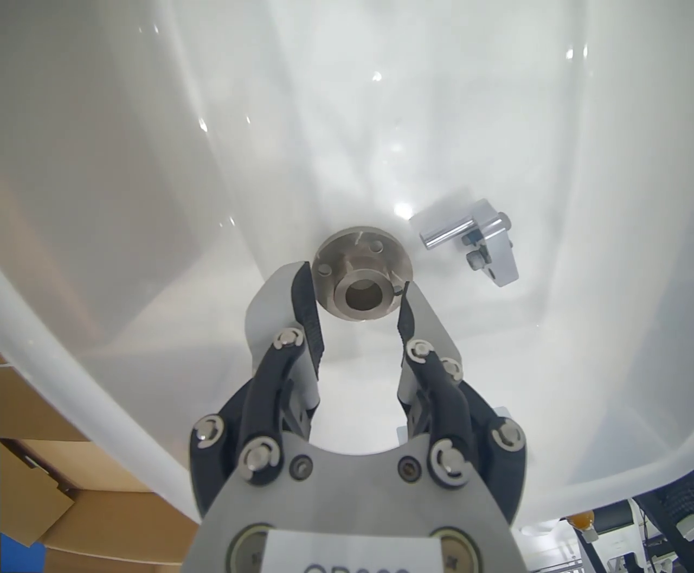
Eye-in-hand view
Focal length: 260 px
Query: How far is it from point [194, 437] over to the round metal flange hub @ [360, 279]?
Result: Looks like 9.3 centimetres.
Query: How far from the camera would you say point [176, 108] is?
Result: 10.5 centimetres.
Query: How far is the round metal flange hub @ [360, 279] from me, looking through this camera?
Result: I'd estimate 13.4 centimetres.
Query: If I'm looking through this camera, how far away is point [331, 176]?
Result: About 12.5 centimetres.
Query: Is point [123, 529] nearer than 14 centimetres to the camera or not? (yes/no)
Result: no
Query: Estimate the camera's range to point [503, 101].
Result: Looks like 11.0 centimetres.
